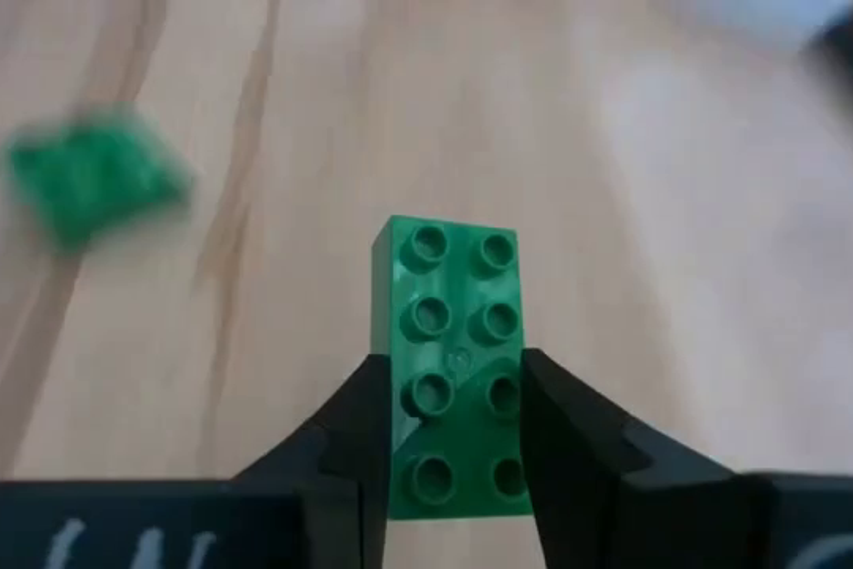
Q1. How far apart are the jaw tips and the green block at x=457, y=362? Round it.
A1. About 1 centimetre.

